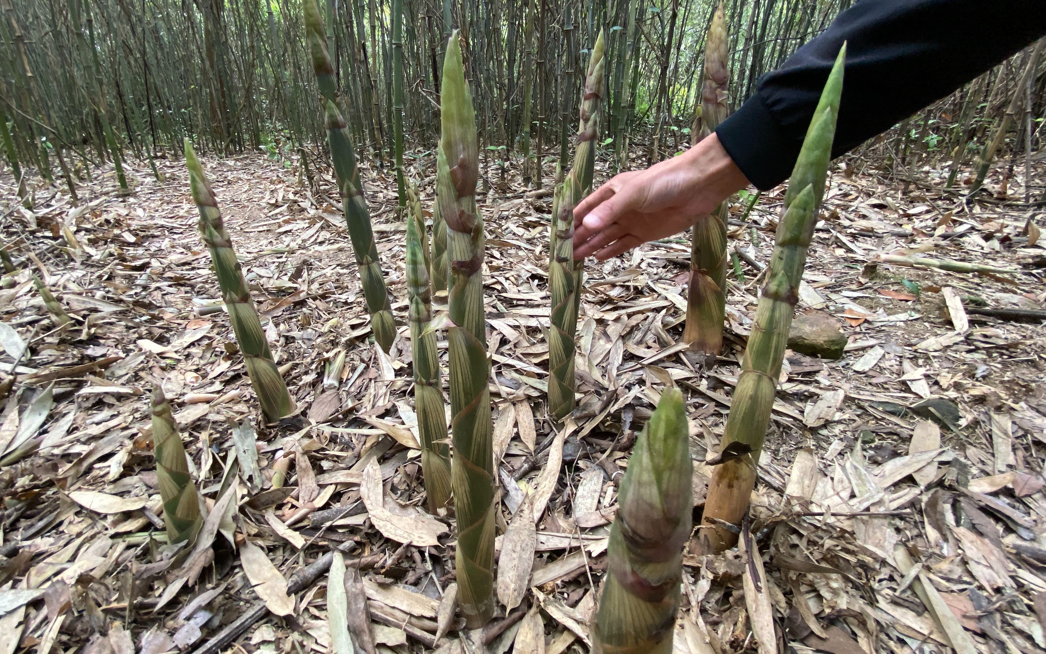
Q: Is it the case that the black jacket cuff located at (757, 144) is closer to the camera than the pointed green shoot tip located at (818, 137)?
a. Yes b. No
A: b
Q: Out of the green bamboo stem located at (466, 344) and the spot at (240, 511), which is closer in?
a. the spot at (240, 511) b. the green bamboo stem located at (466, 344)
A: b
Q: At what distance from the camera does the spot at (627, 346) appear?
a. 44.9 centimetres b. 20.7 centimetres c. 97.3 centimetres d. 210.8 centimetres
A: c
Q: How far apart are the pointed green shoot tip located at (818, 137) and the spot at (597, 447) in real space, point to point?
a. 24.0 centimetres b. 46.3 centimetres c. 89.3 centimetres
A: b
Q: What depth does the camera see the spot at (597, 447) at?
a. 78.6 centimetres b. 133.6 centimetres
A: a
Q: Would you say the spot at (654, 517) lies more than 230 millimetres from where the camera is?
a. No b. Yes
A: b
